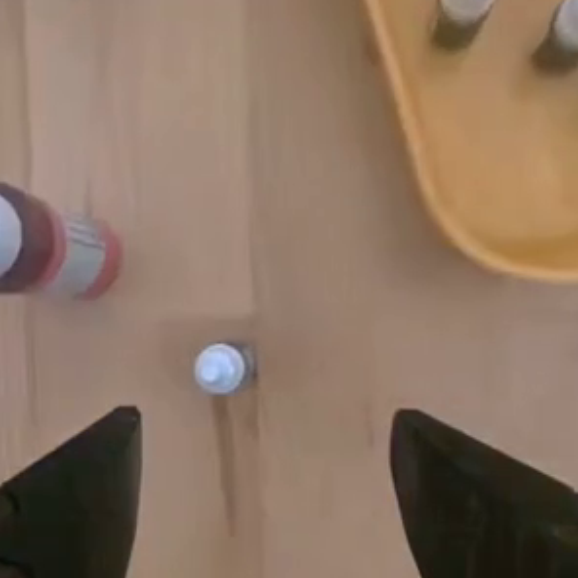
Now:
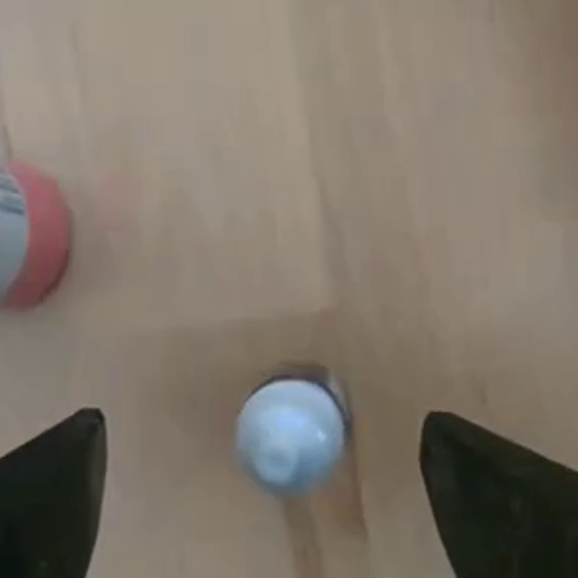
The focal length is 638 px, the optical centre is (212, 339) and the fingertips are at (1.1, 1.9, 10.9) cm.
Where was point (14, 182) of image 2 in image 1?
[98, 232]
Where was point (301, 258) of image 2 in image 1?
[238, 287]
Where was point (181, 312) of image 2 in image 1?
[174, 307]
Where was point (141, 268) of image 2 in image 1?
[156, 281]
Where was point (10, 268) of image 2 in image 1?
[93, 276]
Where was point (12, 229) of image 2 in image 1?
[96, 256]
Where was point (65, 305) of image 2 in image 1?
[113, 298]
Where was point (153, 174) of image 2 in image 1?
[168, 233]
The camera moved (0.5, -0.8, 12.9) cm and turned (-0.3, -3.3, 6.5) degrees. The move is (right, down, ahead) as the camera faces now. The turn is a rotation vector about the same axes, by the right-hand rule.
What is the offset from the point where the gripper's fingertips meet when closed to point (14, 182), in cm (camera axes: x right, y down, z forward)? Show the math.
Same point in image 1: (98, 232)
Lens distortion: small
Corrected for the turn = (98, 232) rotated by (0.3, 3.3, -6.5) degrees = (124, 241)
Shift in x = 124 − 14 = 110 px
Pixels from centre = 124 − 212 = -88 px
Depth = (focal length × move right − pixels from centre × move ahead) / shift = (638 × 0.5 − (-88) × 12.9) / 110 = (319 − (-1135.2)) / 110 = 1454.2 / 110 = 13.2 cm
Right of the camera = (x − centre x) × depth / focal length = (14 − 212) × 13.2 / 638 = -4.1 cm
Down from the camera = (y − centre y) × depth / focal length = (182 − 339) × 13.2 / 638 = -3.2 cm
Offset = (right, down, depth) − fingertips = (-4.1, -3.2, 13.2) − (1.1, 1.9, 10.9) = (-5.2, -5.1, 2.3) cm
Between the fingers? no
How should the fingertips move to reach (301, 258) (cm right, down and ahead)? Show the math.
Same point in image 1: (238, 287)
Lens distortion: small
Corrected for the turn = (238, 287) rotated by (0.3, 3.3, -6.5) degrees = (269, 279)
Shift in x = 269 − 301 = -32 px
Pixels from centre = 269 − 212 = 57 px
Depth = (focal length × move right − pixels from centre × move ahead) / shift = (638 × 0.5 − 57 × 12.9) / (-32) = (319 − 735.3) / (-32) = -416.3 / (-32) = 13.0 cm
Right of the camera = (x − centre x) × depth / focal length = (301 − 212) × 13.0 / 638 = 1.8 cm
Down from the camera = (y − centre y) × depth / focal length = (258 − 339) × 13.0 / 638 = -1.7 cm
Offset = (right, down, depth) − fingertips = (1.8, -1.7, 13.0) − (1.1, 1.9, 10.9) = (0.7, -3.6, 2.1) cm
Between the fingers? no
